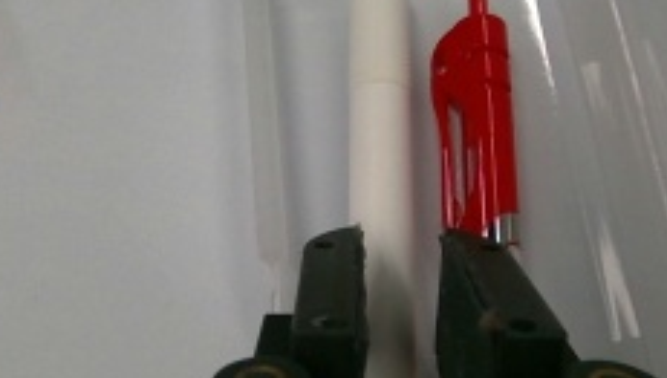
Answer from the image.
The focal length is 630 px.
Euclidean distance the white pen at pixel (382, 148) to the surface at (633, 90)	6 centimeters
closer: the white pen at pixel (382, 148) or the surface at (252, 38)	the white pen at pixel (382, 148)
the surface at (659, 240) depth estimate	12 centimeters
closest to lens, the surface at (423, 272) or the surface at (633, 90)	the surface at (423, 272)
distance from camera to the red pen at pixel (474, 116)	12 centimeters
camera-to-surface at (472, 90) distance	13 centimeters
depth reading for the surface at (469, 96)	13 centimeters
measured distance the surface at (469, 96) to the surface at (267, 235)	5 centimeters
